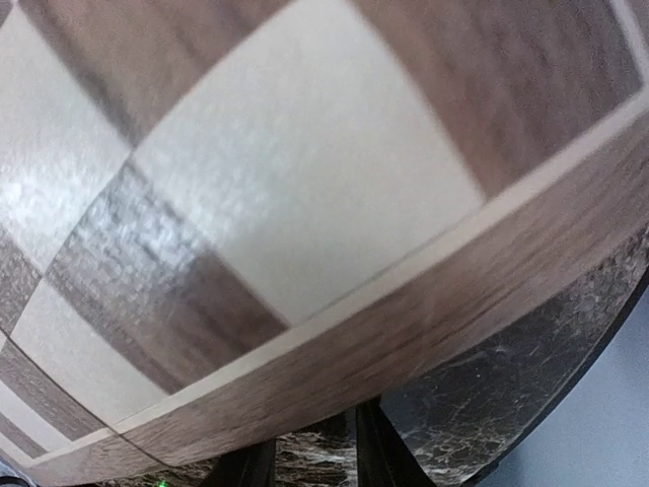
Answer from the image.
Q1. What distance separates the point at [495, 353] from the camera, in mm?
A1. about 80 millimetres

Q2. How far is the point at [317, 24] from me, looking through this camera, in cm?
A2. about 3.6 centimetres

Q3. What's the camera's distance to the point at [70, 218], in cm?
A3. about 4.8 centimetres

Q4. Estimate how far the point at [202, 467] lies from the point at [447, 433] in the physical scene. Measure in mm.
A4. about 95 millimetres

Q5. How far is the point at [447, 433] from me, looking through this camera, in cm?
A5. about 9.7 centimetres

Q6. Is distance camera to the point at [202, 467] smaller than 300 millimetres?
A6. yes

